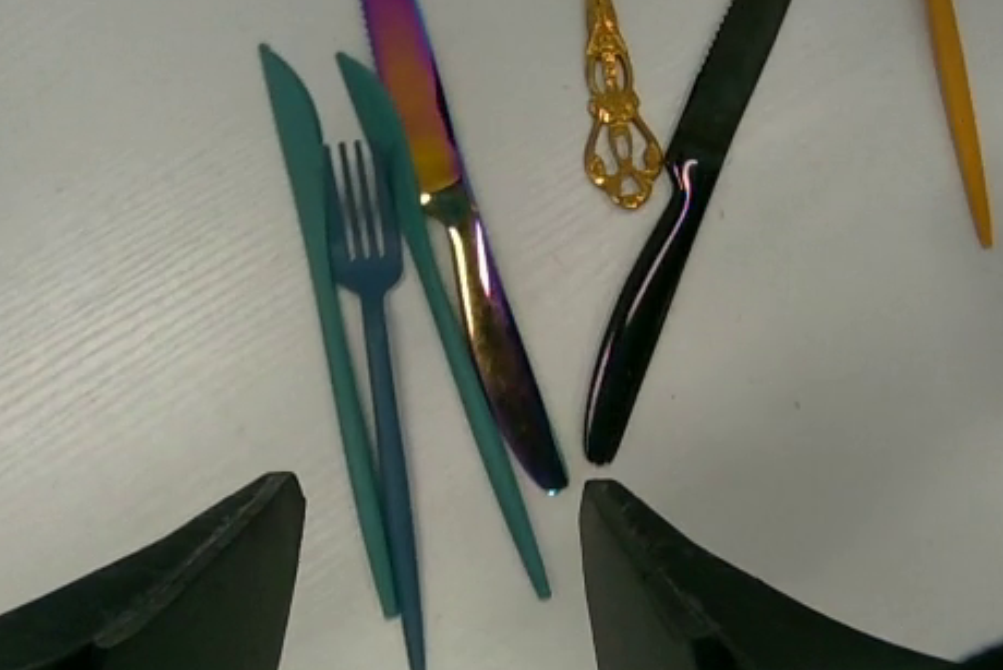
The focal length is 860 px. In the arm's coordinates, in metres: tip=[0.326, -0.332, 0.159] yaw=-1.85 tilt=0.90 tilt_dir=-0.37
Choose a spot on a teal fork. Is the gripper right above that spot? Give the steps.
Teal fork: at (378, 361)
Where the gripper would land: (411, 456)
Offset right in the image ~ -0.011 m
Offset up in the image ~ 0.030 m
Image right, in the arm's axes = (cos(yaw), sin(yaw)) = (cos(-1.85), sin(-1.85)) = (-0.276, -0.961)
Image up, in the arm's axes = (-sin(yaw), cos(yaw)) = (0.961, -0.276)
Move = offset right * image right + offset up * image up = -0.011 * (-0.276, -0.961) + 0.030 * (0.961, -0.276) = (0.032, 0.002) m
Target = tip + move = (0.326, -0.332) + (0.032, 0.002) = (0.358, -0.330) m
Distance to move = sqrt(0.032**2 + 0.002**2) = 0.032 m
Lined up (within 0.02 m)? 0.032 >= 0.02, so no
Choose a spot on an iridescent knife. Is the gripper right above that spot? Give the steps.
Iridescent knife: at (434, 169)
Where the gripper would land: (411, 456)
Offset right in the image ~ 0.007 m
Offset up in the image ~ 0.092 m
Image right, in the arm's axes = (cos(yaw), sin(yaw)) = (cos(-1.85), sin(-1.85)) = (-0.276, -0.961)
Image up, in the arm's axes = (-sin(yaw), cos(yaw)) = (0.961, -0.276)
Move = offset right * image right + offset up * image up = 0.007 * (-0.276, -0.961) + 0.092 * (0.961, -0.276) = (0.086, -0.032) m
Target = tip + move = (0.326, -0.332) + (0.086, -0.032) = (0.412, -0.364) m
Distance to move = sqrt(0.086**2 + (-0.032)**2) = 0.092 m
Lined up (within 0.02 m)? 0.092 >= 0.02, so no
